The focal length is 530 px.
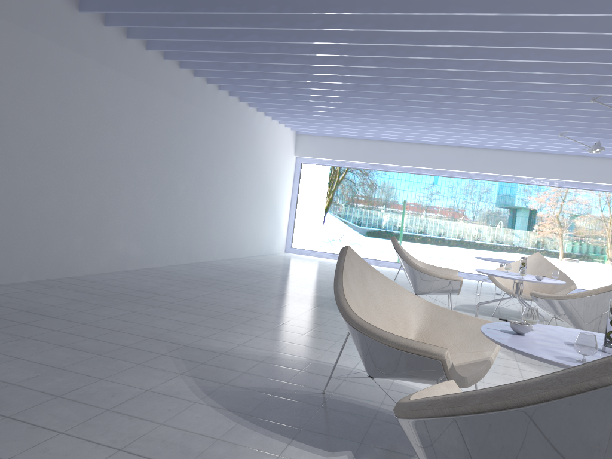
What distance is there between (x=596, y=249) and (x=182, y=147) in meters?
8.64

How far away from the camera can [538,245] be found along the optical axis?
36.5 ft

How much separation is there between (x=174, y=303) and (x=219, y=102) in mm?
3917

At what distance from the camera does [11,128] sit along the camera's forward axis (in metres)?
4.29

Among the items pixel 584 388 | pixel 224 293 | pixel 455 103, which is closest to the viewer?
pixel 584 388

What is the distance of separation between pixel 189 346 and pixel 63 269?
2.45 m

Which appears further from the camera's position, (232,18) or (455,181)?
(455,181)

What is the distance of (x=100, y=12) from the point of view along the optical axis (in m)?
4.77

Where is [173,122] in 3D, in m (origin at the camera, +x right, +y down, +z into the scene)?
(-1.62, -1.32, 6.50)

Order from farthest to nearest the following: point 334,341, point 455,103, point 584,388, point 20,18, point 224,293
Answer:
point 455,103
point 224,293
point 20,18
point 334,341
point 584,388

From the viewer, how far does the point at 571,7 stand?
3609mm

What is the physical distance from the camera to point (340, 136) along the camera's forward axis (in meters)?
10.6

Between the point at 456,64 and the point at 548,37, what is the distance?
40.0 inches

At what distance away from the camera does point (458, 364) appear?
242 cm

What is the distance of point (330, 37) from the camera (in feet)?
15.9

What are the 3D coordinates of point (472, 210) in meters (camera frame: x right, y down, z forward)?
(3.62, -0.41, 11.53)

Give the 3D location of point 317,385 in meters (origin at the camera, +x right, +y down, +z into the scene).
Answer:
(0.06, 0.82, 2.79)

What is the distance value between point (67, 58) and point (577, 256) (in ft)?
33.1

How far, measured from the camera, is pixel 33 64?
14.5 ft

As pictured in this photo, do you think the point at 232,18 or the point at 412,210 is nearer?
the point at 232,18

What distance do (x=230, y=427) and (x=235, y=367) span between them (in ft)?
2.58

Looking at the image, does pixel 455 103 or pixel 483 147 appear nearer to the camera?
pixel 455 103

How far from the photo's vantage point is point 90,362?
2.72m
